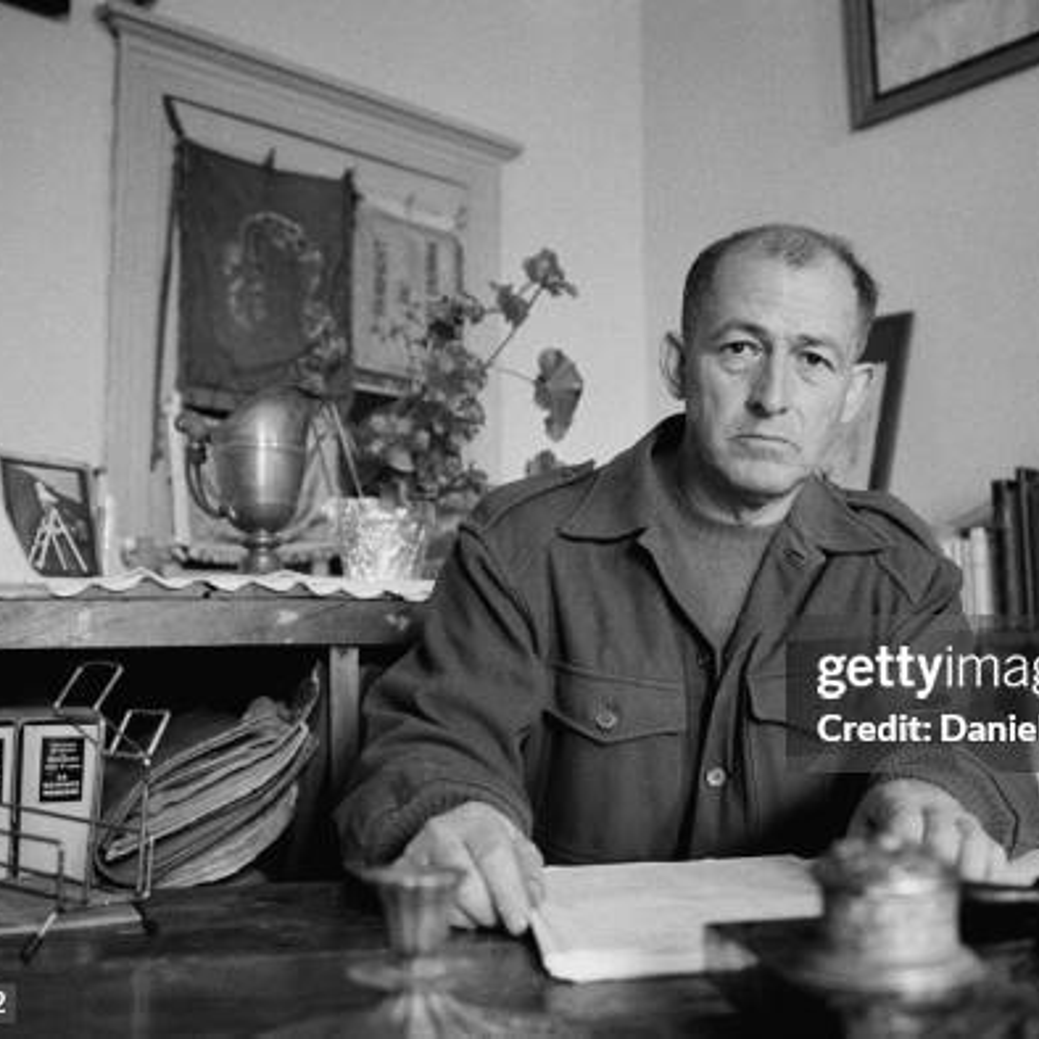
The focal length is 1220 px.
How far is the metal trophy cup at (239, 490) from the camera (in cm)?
188.8
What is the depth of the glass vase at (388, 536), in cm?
190.9
